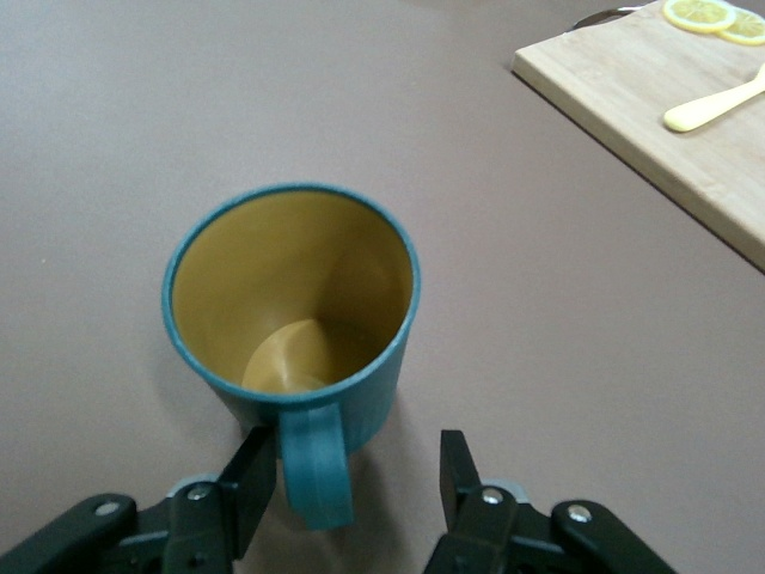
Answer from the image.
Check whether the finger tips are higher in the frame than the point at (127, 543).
Yes.
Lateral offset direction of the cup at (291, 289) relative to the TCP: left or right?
Pretty sure it's left.
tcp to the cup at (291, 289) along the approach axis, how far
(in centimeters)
4.6 cm.
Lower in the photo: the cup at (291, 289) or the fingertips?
The fingertips are lower in the photo.
